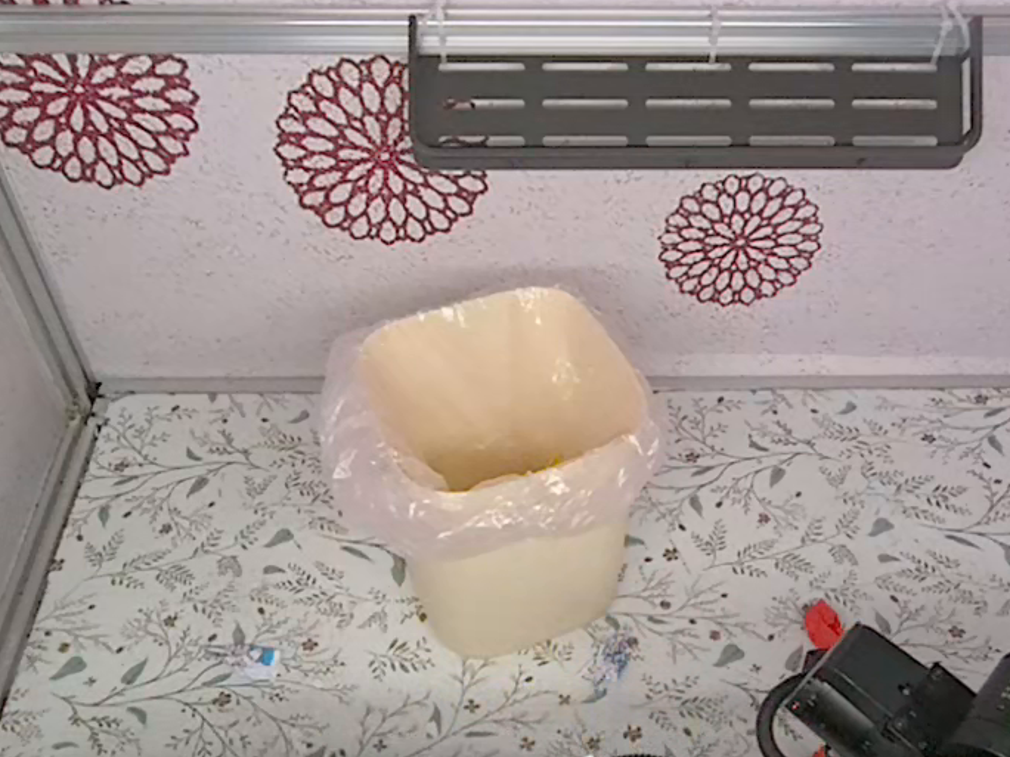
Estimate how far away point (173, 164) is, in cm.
105.7
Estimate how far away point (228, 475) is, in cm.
116.1
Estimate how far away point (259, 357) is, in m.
1.248
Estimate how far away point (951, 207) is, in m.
1.121
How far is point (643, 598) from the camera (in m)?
1.063
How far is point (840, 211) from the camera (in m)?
1.123
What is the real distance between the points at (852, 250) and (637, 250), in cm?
22.7
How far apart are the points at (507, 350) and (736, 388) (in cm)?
37.0
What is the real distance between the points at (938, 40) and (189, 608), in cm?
84.5
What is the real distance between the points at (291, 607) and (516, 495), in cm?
35.6
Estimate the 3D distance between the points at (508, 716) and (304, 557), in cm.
26.9
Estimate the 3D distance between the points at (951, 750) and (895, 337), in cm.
82.4
